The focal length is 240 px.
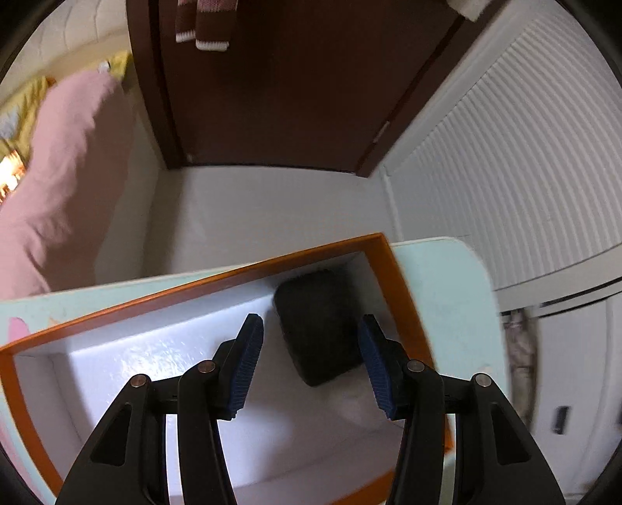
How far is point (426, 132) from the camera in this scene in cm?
60.3

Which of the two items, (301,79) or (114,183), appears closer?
(114,183)

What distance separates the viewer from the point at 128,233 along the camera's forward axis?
1.675 ft

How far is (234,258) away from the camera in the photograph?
0.708m

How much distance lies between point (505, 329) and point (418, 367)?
1.870ft

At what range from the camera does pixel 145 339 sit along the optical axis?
0.124 metres

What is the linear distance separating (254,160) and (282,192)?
0.545 ft

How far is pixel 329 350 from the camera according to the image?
0.126 metres

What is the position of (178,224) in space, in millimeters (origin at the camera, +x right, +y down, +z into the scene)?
(-430, -119, 696)

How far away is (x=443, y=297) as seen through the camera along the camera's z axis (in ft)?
0.638

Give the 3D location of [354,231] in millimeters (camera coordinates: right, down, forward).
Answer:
(157, -104, 834)

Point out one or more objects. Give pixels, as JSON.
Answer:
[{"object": "orange box", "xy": [393, 268]}]

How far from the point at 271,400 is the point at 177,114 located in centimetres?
75.8

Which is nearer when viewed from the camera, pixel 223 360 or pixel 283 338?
pixel 223 360

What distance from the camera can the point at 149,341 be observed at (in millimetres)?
124

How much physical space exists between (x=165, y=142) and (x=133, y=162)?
0.602 feet

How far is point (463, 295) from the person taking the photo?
20.2 centimetres

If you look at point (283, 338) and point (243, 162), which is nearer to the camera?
point (283, 338)
